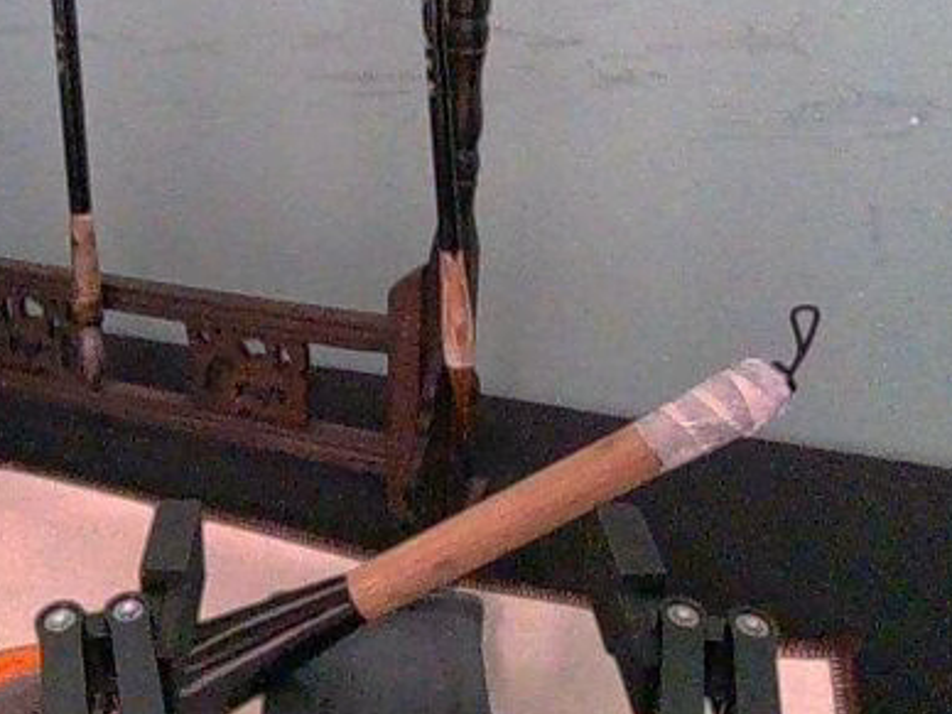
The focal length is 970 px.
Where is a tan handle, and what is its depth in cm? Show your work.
Location: (737, 398)
Edges: (352, 595), (784, 378)
Span in pixels = √((784 − 352)² + (595 − 378)²) = 483 px
Actual span ≈ 11.6 cm
Depth = focal length × actual span / span in pixels = 970 × 11.6 / 483 = 23.3 cm
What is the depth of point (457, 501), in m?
0.338
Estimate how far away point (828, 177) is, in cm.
42.0
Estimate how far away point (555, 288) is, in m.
0.480
